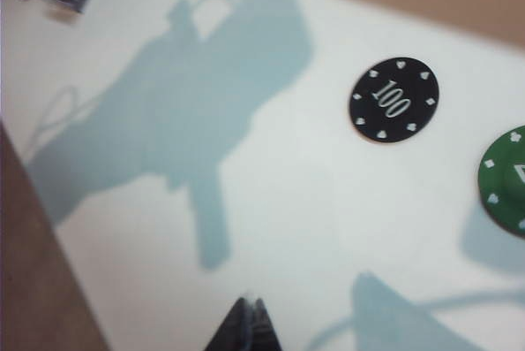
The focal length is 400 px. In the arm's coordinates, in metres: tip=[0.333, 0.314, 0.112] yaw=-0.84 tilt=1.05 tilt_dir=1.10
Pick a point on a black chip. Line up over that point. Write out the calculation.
Black chip: at (394, 99)
Going straight down, the gripper lands at: (365, 305)
Offset right in the picture ≈ 0.020 m
Offset up in the picture ≈ 0.082 m
Picture right, in the arm's axes = (cos(yaw), sin(yaw)) = (cos(-0.84), sin(-0.84)) = (0.667, -0.745)
Picture up, in the arm's axes = (-sin(yaw), cos(yaw)) = (0.745, 0.667)
Move = offset right · picture right + offset up · picture up = 0.020 · (0.667, -0.745) + 0.082 · (0.745, 0.667) = (0.074, 0.040) m
Target = tip + move = (0.333, 0.314) + (0.074, 0.040) = (0.407, 0.354) m
Length of the move = √(0.074² + 0.040²) = 0.084 m
Lined up to begin with (within 0.02 m)? 0.084 ≥ 0.02, so no
